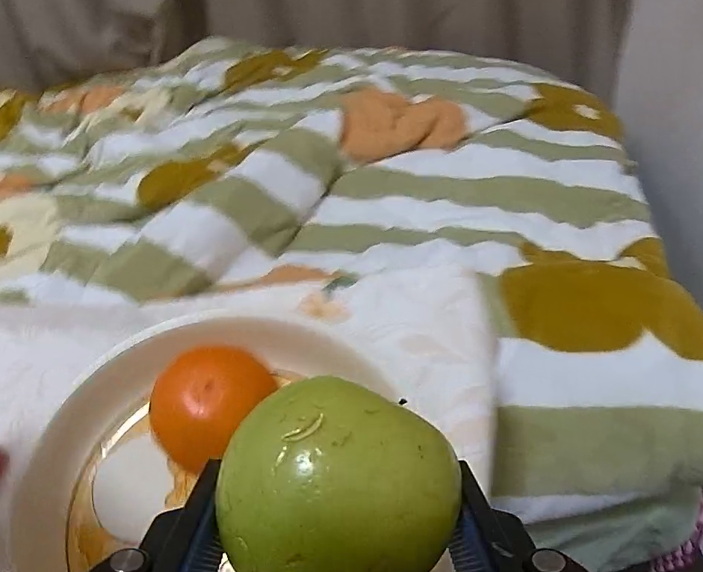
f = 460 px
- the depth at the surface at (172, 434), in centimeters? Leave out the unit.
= 16.5
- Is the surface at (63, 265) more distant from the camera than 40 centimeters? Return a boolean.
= true
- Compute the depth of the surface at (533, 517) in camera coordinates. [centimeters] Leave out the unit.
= 32.8
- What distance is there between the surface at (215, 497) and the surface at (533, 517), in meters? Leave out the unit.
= 0.333
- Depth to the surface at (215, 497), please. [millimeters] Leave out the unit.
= 91
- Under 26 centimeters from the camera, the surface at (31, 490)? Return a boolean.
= true
